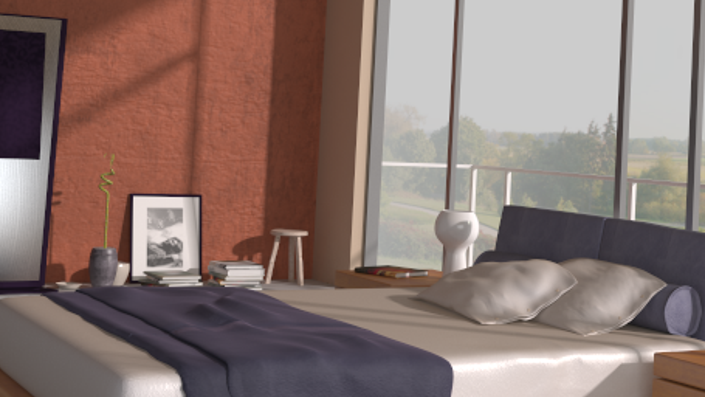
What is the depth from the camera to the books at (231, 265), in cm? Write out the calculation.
Edges: (207, 266), (262, 265)
Physical size parallel to the image plane ≈ 34.2 cm
Apparent size = √((262 - 207)² + (266 - 265)²) = 55 px
Focal length ≈ 1370 px
Distance = focal length · physical size / apparent size = 1370 · 34.2 / 55 = 851.9 cm
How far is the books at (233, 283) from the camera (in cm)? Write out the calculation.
Edges: (211, 281), (263, 283)
Physical size parallel to the image plane ≈ 32.5 cm
Apparent size = √((263 - 211)² + (283 - 281)²) = 52 px
Distance = focal length · physical size / apparent size = 1370 · 32.5 / 52 = 856.2 cm
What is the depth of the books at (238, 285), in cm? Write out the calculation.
Edges: (205, 284), (264, 286)
Physical size parallel to the image plane ≈ 36.3 cm
Apparent size = √((264 - 205)² + (286 - 284)²) = 59 px
Distance = focal length · physical size / apparent size = 1370 · 36.3 / 59 = 842.9 cm
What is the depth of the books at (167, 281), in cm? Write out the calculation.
Edges: (139, 281), (202, 281)
Physical size parallel to the image plane ≈ 38.1 cm
Apparent size = 202 - 139 = 63 px
Distance = focal length · physical size / apparent size = 1370 · 38.1 / 63 = 828.5 cm
